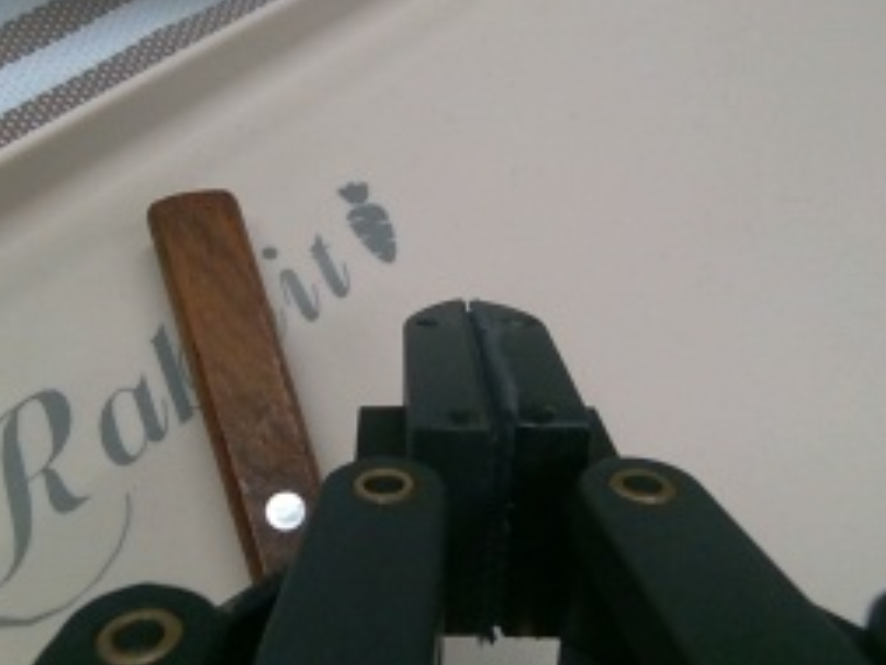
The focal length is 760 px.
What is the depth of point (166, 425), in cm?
12.7
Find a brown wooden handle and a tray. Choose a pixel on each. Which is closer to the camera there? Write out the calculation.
Brown wooden handle: pixel (204, 253), depth ≈ 13.3 cm
Tray: pixel (747, 152), depth ≈ 18.0 cm
Comparison: 13.3 < 18.0
Closer: brown wooden handle
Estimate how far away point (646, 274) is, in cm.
15.8
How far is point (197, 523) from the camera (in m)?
0.121
